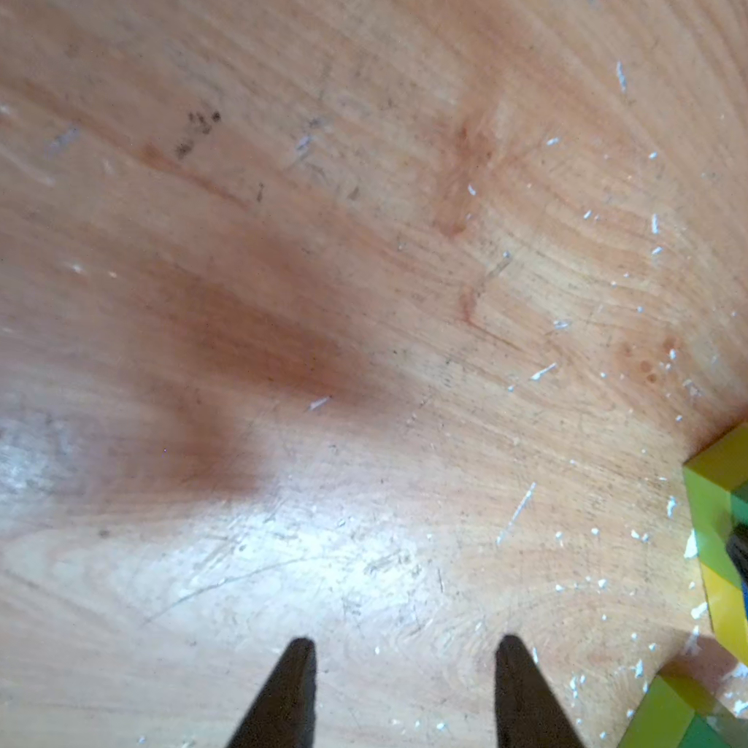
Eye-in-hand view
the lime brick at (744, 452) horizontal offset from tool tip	right: 12.4 cm
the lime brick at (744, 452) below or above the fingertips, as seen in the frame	above
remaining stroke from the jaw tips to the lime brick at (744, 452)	8.8 cm
